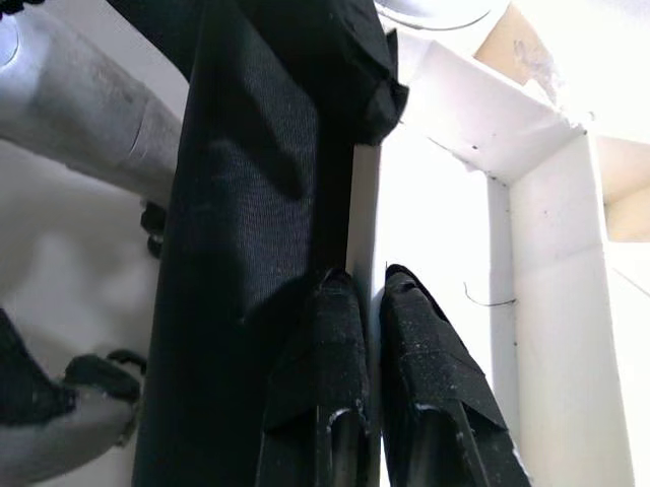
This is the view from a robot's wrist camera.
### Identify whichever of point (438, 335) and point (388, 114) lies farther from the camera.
Point (388, 114).

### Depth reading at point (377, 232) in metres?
I'd say 0.095 m.

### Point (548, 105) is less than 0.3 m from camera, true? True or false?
True.

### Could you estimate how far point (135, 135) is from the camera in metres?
Close to 0.364 m.

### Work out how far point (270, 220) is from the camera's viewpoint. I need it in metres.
0.126 m from the camera.

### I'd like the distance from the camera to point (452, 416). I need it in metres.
Point (452, 416) sits about 0.058 m away.

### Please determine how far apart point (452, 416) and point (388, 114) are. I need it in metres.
Approximately 0.072 m.

